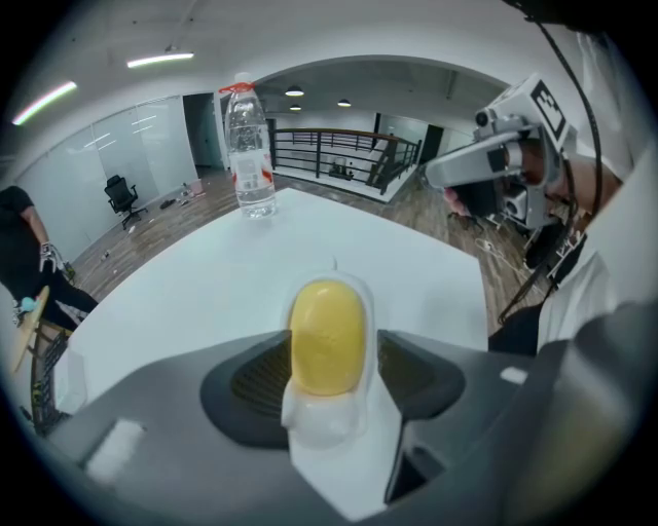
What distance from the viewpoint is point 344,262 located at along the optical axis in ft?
0.83

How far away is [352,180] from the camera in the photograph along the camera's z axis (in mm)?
2770

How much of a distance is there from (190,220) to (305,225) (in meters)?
2.42

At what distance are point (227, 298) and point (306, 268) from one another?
0.408 feet

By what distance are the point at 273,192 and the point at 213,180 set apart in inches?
167.59

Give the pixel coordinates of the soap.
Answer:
[327, 335]

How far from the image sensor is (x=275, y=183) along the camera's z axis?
2770 millimetres

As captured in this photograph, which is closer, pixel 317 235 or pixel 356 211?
pixel 317 235

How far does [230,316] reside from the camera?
171 mm

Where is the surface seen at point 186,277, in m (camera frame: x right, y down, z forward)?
(-0.240, 0.035, 0.203)

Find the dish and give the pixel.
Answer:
(327, 422)

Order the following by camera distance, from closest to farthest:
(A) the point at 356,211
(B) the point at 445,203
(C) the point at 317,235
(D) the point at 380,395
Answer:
(D) the point at 380,395
(C) the point at 317,235
(A) the point at 356,211
(B) the point at 445,203

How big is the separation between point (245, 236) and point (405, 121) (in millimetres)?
9710

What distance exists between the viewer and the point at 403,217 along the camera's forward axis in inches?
80.28

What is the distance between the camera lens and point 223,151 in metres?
3.44

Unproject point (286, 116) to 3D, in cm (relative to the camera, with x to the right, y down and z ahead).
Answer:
(-219.0, -703.7, 599.1)

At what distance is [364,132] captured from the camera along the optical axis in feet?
6.32

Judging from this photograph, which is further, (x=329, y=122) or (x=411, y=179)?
(x=329, y=122)

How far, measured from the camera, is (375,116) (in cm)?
594.5
